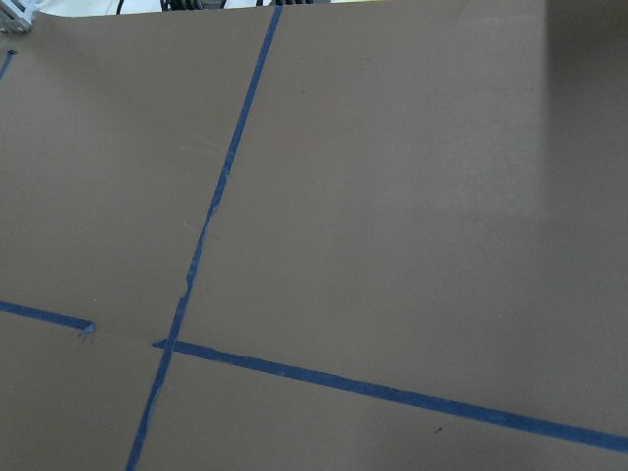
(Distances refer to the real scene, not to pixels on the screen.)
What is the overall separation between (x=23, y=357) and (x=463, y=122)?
1.594 feet

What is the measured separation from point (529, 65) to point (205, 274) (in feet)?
1.182

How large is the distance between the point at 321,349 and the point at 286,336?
34mm

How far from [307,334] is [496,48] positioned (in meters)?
0.323

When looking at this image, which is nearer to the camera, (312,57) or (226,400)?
(226,400)

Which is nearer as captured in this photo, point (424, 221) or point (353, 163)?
point (424, 221)

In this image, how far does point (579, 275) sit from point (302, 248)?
0.225 meters

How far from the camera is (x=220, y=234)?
0.443 m

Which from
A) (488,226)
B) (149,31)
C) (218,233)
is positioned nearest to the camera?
(488,226)

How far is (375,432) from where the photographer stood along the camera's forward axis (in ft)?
1.127

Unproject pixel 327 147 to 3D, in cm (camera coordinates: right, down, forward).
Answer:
(1.2, -8.5, 44.6)

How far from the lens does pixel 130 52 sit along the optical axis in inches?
22.56

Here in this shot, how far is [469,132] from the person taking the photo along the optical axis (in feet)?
1.351

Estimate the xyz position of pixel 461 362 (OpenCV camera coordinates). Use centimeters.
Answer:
(11.1, 9.8, 34.6)

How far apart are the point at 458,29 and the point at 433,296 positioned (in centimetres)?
27.4

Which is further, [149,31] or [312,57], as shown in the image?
[149,31]

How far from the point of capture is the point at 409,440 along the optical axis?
1.101 feet

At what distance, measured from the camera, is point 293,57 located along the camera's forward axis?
19.63 inches

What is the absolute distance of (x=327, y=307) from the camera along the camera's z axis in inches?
15.31

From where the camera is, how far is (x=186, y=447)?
0.376 meters

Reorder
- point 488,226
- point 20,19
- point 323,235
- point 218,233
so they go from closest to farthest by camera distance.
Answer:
point 488,226, point 323,235, point 218,233, point 20,19

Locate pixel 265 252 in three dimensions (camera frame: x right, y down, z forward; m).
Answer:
(-0.047, 0.018, 0.423)

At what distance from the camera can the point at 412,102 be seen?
43.9cm
